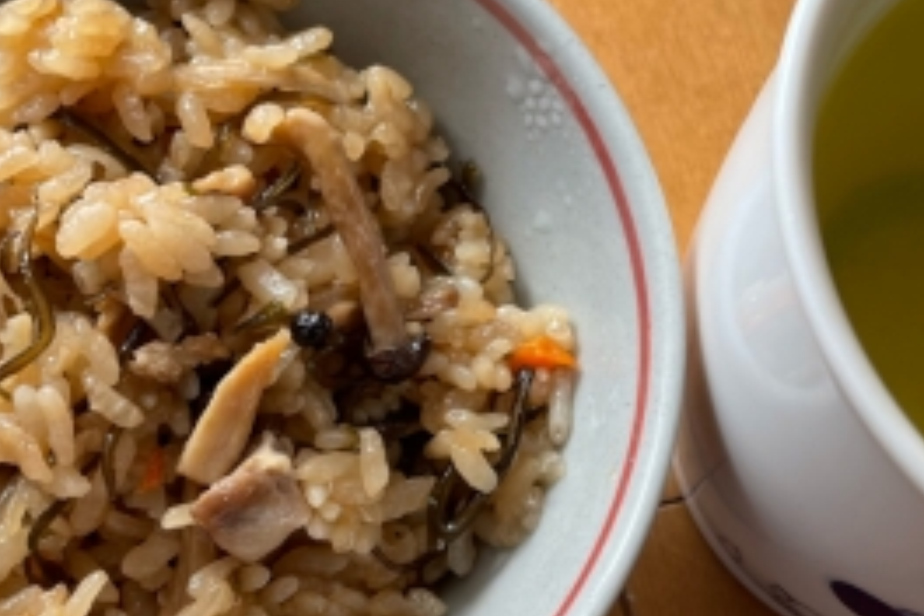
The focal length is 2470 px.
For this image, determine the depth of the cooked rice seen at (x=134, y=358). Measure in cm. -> 27.4 centimetres
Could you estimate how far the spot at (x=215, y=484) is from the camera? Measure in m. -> 0.271 metres
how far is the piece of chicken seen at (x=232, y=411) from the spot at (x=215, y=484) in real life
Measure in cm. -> 0.8 centimetres
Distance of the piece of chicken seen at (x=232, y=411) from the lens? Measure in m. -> 0.271 metres
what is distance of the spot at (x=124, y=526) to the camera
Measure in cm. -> 27.9 centimetres
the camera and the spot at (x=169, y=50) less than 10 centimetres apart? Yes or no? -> no
